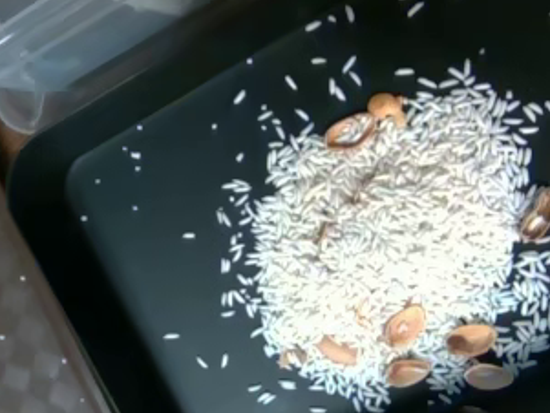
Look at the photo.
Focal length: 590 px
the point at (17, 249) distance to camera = 257mm
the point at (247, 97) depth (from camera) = 252mm
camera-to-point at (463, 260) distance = 256mm
